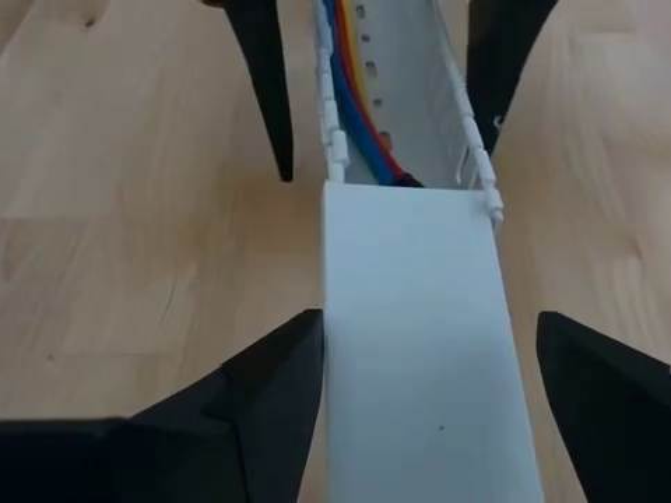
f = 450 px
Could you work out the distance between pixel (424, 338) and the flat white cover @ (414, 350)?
0.4 cm

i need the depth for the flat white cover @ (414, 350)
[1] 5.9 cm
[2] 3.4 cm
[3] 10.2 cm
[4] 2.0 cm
3

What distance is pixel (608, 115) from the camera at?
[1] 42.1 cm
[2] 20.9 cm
2

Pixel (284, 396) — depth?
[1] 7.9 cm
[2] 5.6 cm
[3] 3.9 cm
1

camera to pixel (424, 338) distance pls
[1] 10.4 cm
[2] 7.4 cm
1

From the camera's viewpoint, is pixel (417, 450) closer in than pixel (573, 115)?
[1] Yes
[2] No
1

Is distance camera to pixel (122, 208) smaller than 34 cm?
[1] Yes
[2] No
1

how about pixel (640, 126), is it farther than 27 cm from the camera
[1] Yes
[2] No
2

